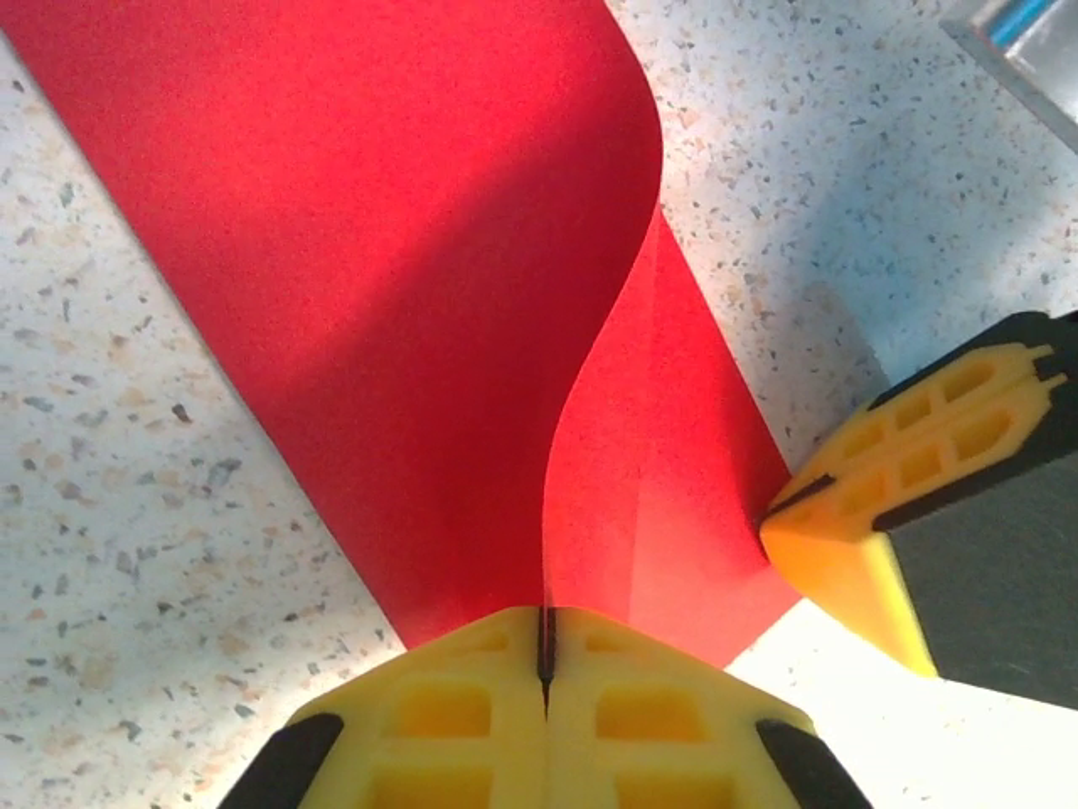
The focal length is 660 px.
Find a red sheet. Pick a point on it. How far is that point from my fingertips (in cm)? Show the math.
Where the fingertips would meet: at (547, 644), depth ≈ 9.3 cm
Red sheet: at (391, 198), depth ≈ 12.3 cm
Forward = object depth - fingertip depth = 12.3 - 9.3 = 3.0 cm
Right of the fingertips ≈ -2.9 cm
Down from the fingertips ≈ -7.3 cm
Total distance = √(forward² + right² + down²) = √(3.0² + (-2.9)² + (-7.3)²) = 8.4 cm
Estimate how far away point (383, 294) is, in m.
0.123
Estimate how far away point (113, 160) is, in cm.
10.7
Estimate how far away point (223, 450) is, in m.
0.113
